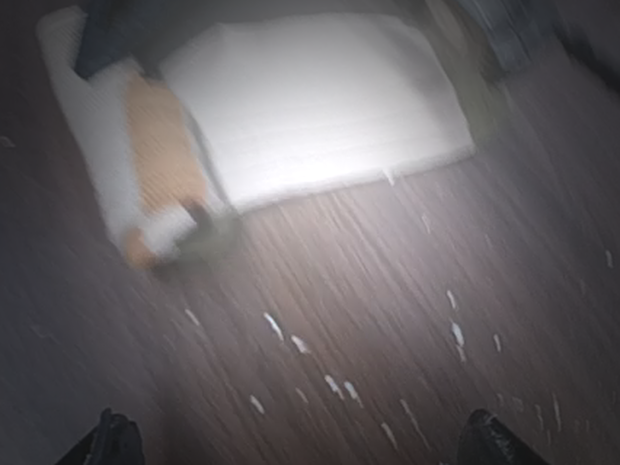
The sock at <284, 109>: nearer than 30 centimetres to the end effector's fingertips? Yep.
